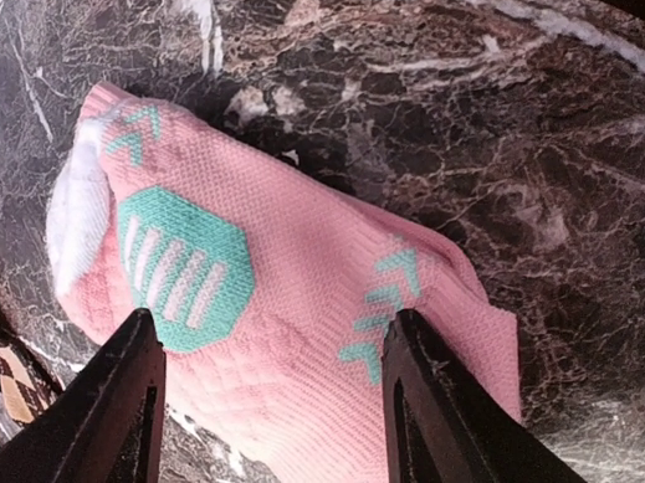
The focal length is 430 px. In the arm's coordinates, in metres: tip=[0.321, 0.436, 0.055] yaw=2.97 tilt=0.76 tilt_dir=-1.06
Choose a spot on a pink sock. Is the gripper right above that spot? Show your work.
Pink sock: pixel (272, 278)
Going straight down, the gripper lands at: (330, 304)
Gap right in the image ≈ -0.016 m
Gap up in the image ≈ 0.004 m
Image right, in the arm's axes = (cos(yaw), sin(yaw)) = (cos(2.97), sin(2.97)) = (-0.985, 0.171)
Image up, in the arm's axes = (-sin(yaw), cos(yaw)) = (-0.171, -0.985)
Move = gap right × image right + gap up × image up = -0.016 × (-0.985, 0.171) + 0.004 × (-0.171, -0.985) = (0.015, -0.007) m
Goal = tip + move = (0.321, 0.436) + (0.015, -0.007) = (0.336, 0.429) m
Length of the move = √(0.015² + (-0.007)²) = 0.017 m
Lined up (within 0.02 m)? 0.017 < 0.02, so yes
